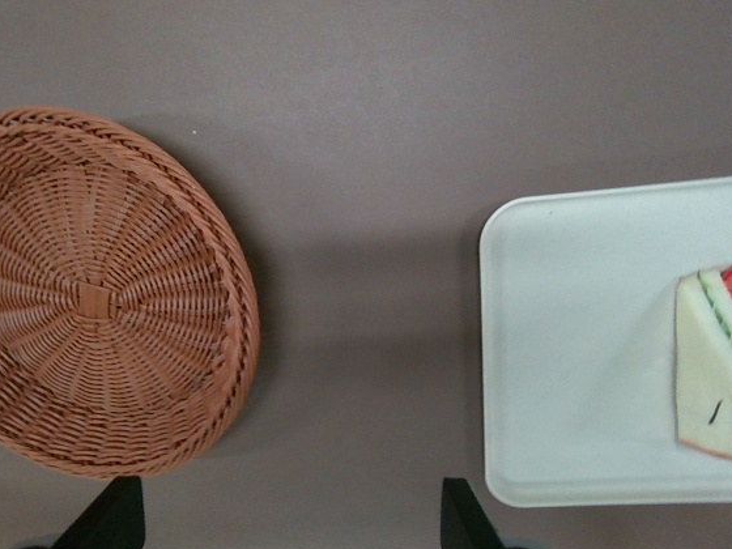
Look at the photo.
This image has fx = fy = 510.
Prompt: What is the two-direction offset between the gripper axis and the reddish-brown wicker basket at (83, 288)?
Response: left by 19.5 centimetres / up by 3.6 centimetres

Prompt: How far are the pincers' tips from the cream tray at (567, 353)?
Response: approx. 31.5 centimetres

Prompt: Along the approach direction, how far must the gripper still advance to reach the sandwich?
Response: approx. 18.9 centimetres

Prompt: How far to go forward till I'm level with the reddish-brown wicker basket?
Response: approx. 26.7 centimetres

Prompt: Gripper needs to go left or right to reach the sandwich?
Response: right

